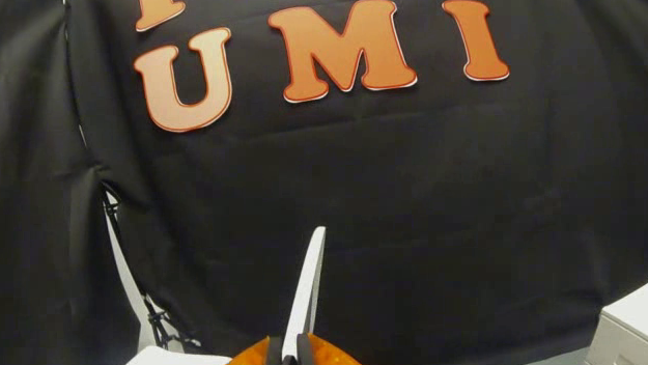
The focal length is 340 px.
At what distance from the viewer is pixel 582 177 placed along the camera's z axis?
84.5 centimetres

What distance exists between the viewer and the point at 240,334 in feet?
3.498

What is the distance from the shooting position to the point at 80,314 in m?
0.780

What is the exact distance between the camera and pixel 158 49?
0.882 m

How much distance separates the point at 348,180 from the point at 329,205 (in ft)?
0.308

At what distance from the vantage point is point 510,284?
2.982 ft

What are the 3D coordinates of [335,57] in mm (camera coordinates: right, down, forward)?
(36, -381, 849)

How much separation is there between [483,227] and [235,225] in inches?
28.34

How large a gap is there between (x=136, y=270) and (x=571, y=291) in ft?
5.181

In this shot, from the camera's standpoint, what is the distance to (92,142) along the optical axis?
952 millimetres

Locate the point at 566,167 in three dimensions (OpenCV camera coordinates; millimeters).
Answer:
(743, -67, 845)

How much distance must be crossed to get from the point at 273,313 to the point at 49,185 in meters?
0.857

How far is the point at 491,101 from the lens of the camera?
2.738 ft

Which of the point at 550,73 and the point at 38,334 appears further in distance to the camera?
the point at 550,73

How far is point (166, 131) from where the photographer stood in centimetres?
93.7

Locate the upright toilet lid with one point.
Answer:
[307,283]
